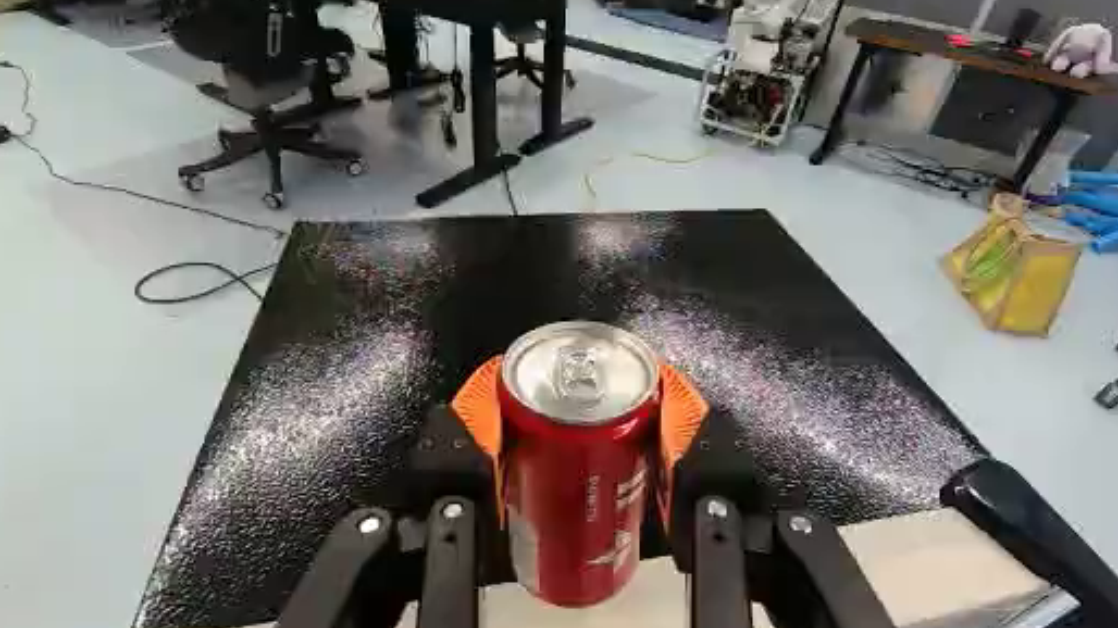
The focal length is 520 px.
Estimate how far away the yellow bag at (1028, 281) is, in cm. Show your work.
Actual size ≈ 37.9 cm
Edge pixels: (970, 237), (1060, 305)
Size in pixels = √((1060 - 970)² + (305 - 237)²) = 113 px
Depth = focal length × actual size / size in pixels = 520 × 37.9 / 113 = 174.4 cm
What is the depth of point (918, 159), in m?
2.912
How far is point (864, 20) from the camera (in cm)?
266.7
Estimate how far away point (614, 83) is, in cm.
352.6
